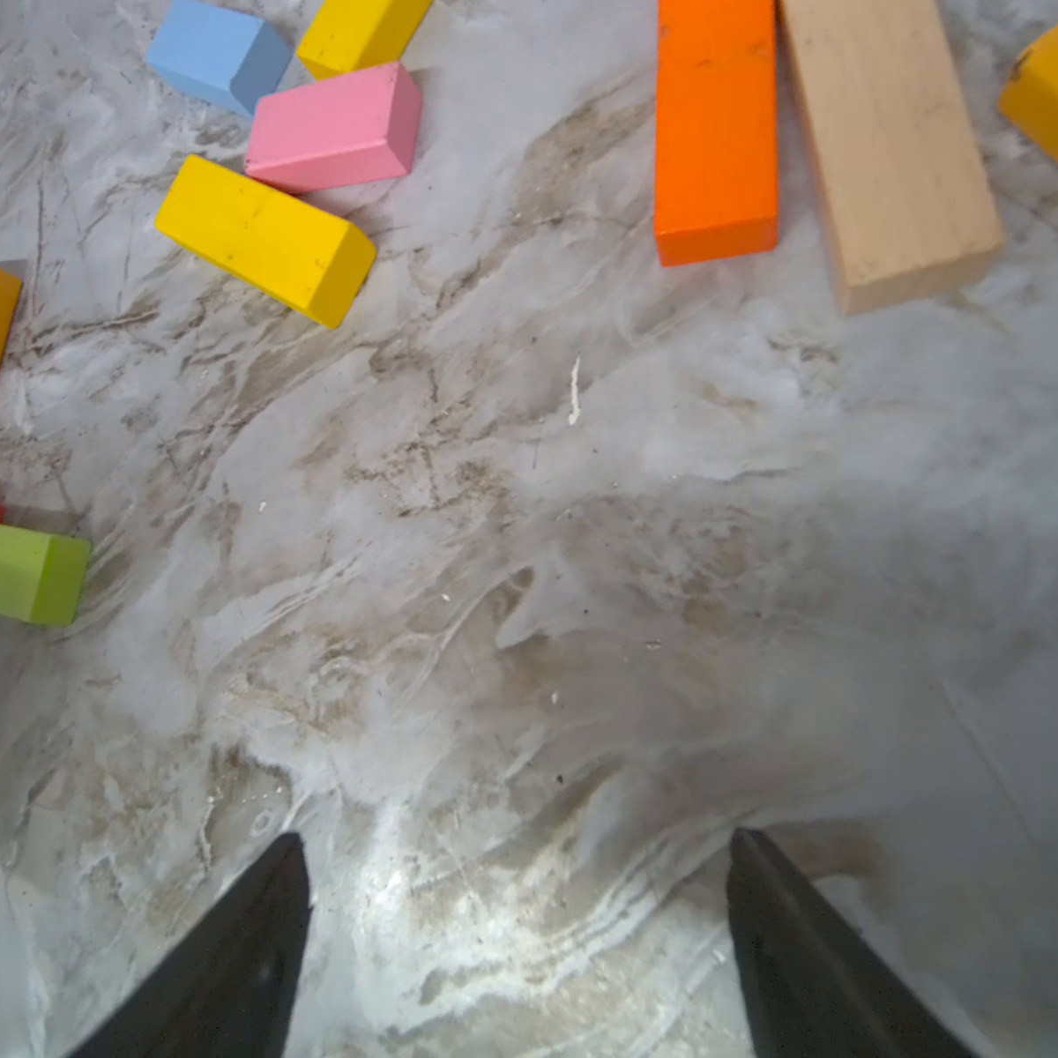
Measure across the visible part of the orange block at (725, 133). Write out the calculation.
Actual size ≈ 2.9 cm
Opposite edges: (656, 133), (776, 133)
Apparent size = 776 − 656 = 120 px
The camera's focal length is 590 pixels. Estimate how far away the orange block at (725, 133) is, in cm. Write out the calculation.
Distance from the camera = focal length × actual size ÷ apparent size = 590 × 2.9 ÷ 120 = 14.3 cm
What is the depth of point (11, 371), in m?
0.265
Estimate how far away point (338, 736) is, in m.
0.173
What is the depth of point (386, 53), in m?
0.205
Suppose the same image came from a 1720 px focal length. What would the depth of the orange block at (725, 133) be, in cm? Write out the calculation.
Distance from the camera = focal length × actual size ÷ apparent size = 1720 × 2.9 ÷ 120 = 41.6 cm
